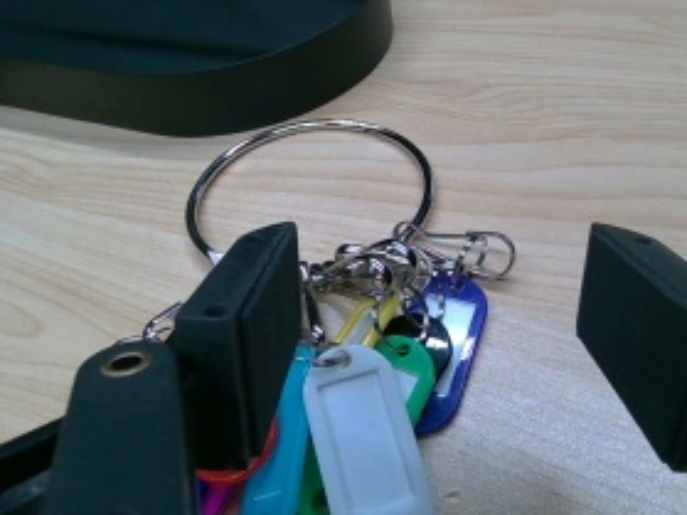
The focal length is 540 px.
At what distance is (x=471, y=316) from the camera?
14.3cm

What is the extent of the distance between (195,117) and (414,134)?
0.291 feet

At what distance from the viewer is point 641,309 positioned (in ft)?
0.253

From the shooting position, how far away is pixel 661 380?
0.073 metres

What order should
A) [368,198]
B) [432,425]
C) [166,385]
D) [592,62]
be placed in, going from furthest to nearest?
1. [592,62]
2. [368,198]
3. [432,425]
4. [166,385]

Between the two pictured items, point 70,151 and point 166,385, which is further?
point 70,151

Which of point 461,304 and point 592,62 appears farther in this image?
point 592,62

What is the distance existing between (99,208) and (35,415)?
82 millimetres

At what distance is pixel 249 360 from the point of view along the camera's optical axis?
75 millimetres

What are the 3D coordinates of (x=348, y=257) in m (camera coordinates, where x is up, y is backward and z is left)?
(0.000, -0.145, -0.002)

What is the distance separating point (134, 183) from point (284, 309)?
0.146 m

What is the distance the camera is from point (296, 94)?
22.0cm

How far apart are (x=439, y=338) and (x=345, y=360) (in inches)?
1.10

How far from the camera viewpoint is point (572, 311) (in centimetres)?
14.4

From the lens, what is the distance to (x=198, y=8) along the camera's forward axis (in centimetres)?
31.0

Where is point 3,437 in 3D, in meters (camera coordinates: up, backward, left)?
(-0.048, -0.151, 0.089)

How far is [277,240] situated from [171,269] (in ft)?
0.320

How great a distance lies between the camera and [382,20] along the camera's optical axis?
23.8cm

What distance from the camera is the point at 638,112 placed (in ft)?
0.636

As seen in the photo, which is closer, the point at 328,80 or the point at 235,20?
the point at 328,80

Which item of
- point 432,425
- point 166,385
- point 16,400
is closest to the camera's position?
point 166,385

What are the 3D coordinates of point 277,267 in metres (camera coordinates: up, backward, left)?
(-0.002, -0.090, 0.011)

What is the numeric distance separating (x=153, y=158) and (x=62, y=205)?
3.8 centimetres
